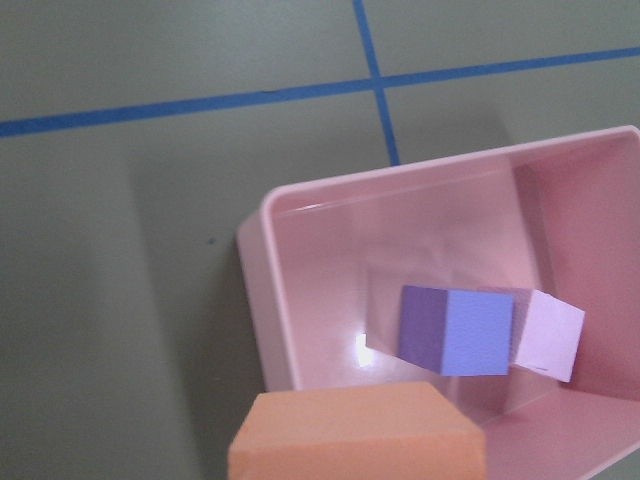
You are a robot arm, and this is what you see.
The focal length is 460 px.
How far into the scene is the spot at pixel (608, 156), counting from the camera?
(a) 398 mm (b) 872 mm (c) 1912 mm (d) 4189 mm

a

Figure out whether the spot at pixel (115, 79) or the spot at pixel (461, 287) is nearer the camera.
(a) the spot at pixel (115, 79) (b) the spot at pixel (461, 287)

a

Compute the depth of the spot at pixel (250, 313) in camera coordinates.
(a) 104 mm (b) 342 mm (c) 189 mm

b

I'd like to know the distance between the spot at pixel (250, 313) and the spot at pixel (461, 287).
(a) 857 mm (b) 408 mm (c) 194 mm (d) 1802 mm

c

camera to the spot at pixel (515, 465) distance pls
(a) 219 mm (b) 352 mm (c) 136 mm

b

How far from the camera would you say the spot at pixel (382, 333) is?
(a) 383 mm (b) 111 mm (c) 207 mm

a

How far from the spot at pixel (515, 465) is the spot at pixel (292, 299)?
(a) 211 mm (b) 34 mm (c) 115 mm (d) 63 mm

a

